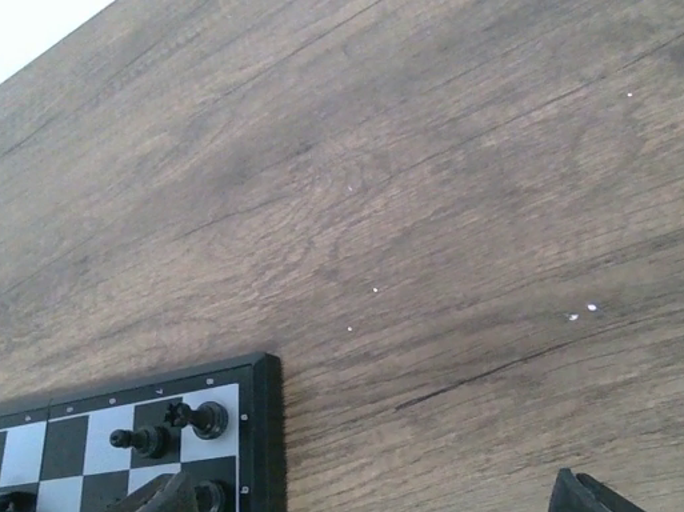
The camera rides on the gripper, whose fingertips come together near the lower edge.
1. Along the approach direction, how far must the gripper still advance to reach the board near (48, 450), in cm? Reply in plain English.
To be level with the board near (48, 450), the gripper must still advance 15.0 centimetres.
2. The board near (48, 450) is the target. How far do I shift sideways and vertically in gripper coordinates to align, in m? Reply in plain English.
To center the board near (48, 450) on the tool axis, the gripper moves 0.175 metres to the left and 0.111 metres down.
